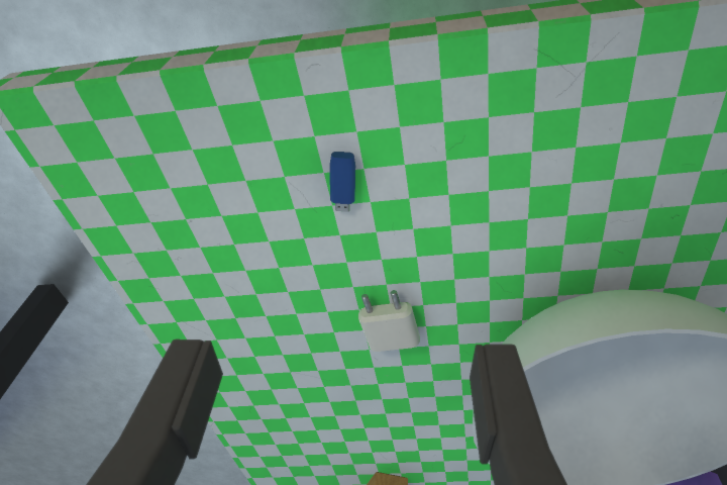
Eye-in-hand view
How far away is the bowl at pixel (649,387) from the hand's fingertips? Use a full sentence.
From the fingertips, the distance to the bowl at pixel (649,387) comes to 0.336 m.
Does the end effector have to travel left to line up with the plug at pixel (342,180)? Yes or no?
yes
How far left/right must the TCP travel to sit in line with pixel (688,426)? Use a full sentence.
To be in line with pixel (688,426), the fingertips should slide 0.216 m right.
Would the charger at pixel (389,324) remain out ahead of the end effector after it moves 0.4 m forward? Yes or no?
no
